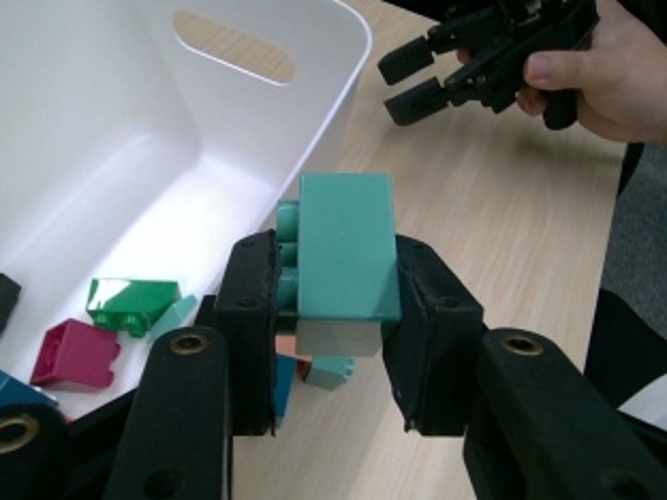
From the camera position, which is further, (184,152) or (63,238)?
(184,152)

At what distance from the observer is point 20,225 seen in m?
0.280

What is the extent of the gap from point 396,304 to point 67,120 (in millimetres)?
283

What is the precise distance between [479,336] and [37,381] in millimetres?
244

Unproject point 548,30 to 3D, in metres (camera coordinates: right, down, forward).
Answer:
(0.130, -0.133, 0.294)

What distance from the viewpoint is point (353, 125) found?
0.399m

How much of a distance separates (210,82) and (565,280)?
283 millimetres

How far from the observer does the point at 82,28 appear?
26.2cm

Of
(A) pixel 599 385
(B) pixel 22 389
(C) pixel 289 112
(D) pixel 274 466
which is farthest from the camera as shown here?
(A) pixel 599 385

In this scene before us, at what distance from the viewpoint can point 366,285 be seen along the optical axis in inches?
3.66

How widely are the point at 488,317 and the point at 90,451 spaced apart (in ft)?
0.962

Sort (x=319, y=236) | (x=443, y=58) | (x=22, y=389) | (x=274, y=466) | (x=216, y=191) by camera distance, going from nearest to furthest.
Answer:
(x=319, y=236)
(x=22, y=389)
(x=274, y=466)
(x=216, y=191)
(x=443, y=58)

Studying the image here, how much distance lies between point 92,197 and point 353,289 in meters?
0.280

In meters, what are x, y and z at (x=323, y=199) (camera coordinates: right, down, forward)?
(-0.002, -0.011, 0.104)

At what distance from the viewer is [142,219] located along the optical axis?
1.016ft

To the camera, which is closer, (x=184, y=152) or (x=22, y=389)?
(x=22, y=389)

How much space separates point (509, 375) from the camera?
0.066 metres

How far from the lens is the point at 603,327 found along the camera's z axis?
0.408m

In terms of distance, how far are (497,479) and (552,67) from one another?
0.940 feet

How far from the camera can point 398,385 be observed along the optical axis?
3.56 inches

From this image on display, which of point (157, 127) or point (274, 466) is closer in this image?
point (274, 466)

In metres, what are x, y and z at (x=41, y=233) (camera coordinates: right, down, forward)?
(-0.192, -0.011, 0.288)

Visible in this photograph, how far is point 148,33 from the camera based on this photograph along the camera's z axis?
0.284 metres
